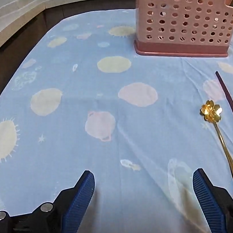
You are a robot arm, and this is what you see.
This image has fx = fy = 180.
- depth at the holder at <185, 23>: 24.0 centimetres.
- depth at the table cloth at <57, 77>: 26.3 centimetres.
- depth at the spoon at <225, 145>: 15.8 centimetres.
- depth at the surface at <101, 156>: 16.7 centimetres.
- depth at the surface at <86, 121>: 19.6 centimetres.
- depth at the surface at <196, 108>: 19.5 centimetres.
